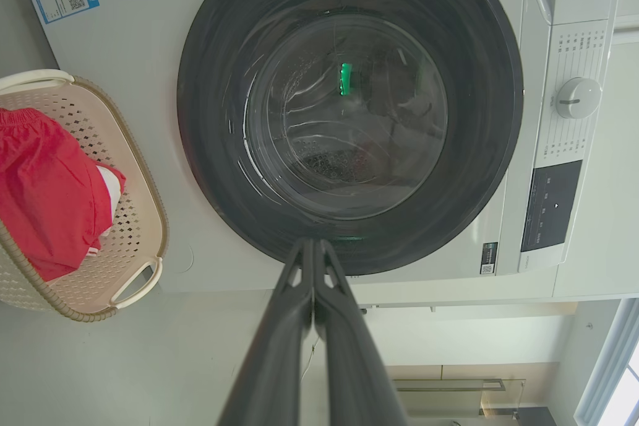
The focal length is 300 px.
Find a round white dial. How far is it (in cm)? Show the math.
Position in the image: (578, 97)
Endpoints: (557, 95), (600, 101)
Span in the image = √((600 - 557)² + (101 - 95)²) = 43 px
True span ≈ 5.2 cm
Depth = focal length × true span / span in the image = 300 × 5.2 / 43 = 36.3 cm
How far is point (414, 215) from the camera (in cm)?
47.2
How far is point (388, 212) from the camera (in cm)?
48.3
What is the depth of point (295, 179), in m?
0.513
